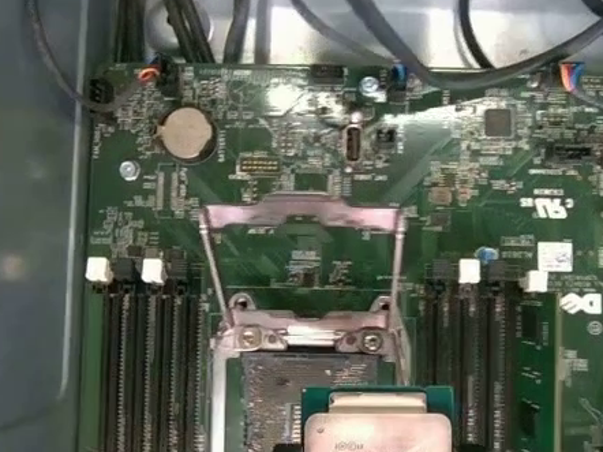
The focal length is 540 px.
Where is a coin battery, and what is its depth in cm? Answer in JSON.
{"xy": [186, 133], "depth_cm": 20.9}
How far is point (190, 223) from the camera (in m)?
0.213
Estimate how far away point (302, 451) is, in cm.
15.2
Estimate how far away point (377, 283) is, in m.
0.211
